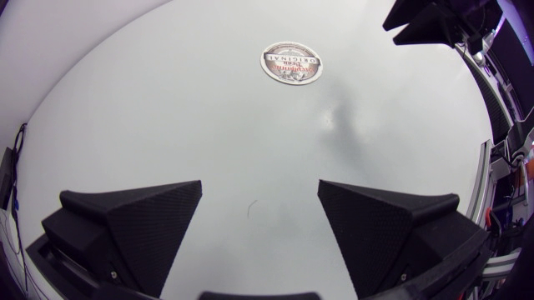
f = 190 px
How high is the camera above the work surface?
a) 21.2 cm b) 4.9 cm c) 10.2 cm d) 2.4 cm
a
